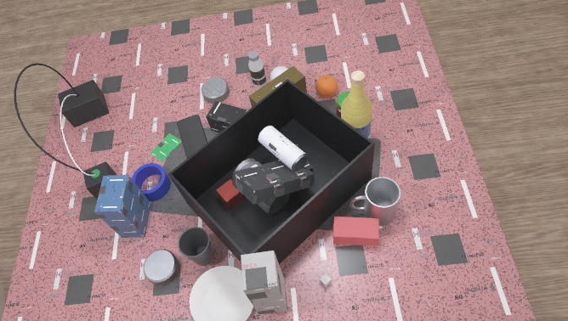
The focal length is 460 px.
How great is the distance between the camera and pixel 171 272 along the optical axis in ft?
3.658

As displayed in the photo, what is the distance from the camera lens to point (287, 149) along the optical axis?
1117 mm

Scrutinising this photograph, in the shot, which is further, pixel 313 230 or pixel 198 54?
pixel 198 54

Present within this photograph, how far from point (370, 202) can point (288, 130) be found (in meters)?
0.367

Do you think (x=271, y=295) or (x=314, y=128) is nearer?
(x=271, y=295)

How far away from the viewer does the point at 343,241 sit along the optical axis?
44.36 inches

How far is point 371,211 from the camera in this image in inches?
43.66

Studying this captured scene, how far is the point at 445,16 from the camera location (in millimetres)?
2507

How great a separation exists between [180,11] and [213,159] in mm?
1893

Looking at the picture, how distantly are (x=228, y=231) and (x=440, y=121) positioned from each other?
66.0cm

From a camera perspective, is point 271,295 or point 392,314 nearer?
point 271,295

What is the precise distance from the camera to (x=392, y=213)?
3.641 ft

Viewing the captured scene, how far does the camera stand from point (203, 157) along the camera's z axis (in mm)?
1154

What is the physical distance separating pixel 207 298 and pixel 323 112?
540 mm

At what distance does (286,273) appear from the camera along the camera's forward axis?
3.676 feet

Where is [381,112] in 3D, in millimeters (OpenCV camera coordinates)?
(281, -139, 1335)

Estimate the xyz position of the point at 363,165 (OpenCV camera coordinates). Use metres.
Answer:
(0.192, 0.011, 1.122)
